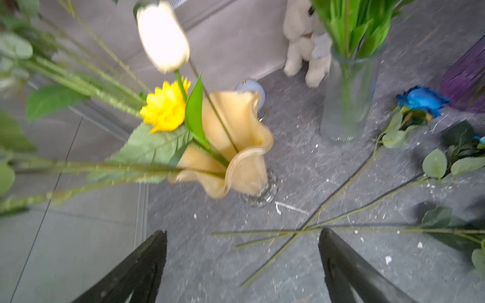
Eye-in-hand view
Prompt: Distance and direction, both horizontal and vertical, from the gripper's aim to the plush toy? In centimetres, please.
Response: 14 cm right, then 13 cm up

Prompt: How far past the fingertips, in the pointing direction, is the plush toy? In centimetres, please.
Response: 38 cm

